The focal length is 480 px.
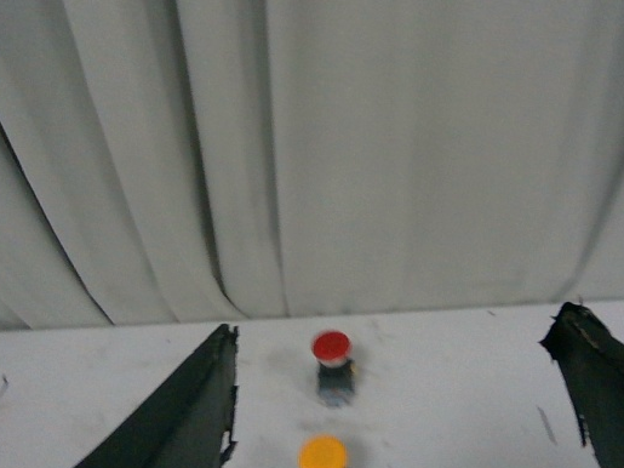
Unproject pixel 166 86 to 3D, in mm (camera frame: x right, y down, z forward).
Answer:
(-124, -126, 413)

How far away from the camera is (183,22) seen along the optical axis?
1.230 ft

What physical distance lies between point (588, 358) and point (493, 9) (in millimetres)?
350

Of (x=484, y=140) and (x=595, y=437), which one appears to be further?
(x=484, y=140)

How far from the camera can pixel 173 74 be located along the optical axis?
0.411m

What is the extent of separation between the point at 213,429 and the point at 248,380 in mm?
475

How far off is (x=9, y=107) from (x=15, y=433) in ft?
1.098

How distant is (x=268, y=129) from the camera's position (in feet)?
1.442

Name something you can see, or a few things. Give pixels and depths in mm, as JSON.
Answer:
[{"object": "yellow button", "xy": [325, 464], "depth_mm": 373}]

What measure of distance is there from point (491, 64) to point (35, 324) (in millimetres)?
615

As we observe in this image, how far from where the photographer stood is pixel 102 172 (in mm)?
477

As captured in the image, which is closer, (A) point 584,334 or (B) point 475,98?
(A) point 584,334

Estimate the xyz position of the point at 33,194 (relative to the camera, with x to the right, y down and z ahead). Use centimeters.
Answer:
(-28.6, -4.1, 50.7)

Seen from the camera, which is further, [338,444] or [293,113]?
[293,113]

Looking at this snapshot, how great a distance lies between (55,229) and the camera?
511mm

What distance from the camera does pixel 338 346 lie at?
47.2 centimetres

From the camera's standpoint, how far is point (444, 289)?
56.7 cm

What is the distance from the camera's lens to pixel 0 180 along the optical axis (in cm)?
48.0
